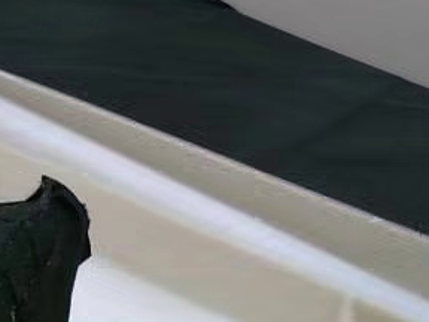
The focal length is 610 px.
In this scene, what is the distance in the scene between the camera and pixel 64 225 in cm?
9.2

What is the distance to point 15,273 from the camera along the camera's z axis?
0.075m

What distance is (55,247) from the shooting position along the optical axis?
0.088 meters

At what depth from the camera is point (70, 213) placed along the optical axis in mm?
94

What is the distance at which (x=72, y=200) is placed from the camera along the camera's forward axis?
0.307ft

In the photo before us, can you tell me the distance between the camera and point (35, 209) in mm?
86

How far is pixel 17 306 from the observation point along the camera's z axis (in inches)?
2.95
